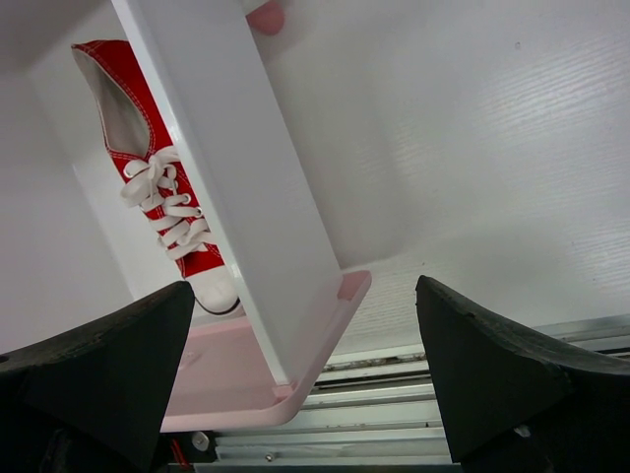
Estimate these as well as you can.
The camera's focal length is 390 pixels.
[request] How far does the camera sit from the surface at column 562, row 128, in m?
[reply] 0.313 m
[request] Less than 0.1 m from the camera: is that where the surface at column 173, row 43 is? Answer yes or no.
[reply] No
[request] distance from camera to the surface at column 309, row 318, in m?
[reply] 0.252 m
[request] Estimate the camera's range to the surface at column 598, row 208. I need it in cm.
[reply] 31.2 cm
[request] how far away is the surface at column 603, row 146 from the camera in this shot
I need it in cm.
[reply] 30.5 cm
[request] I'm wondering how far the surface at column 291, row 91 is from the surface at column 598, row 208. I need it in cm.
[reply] 29.6 cm
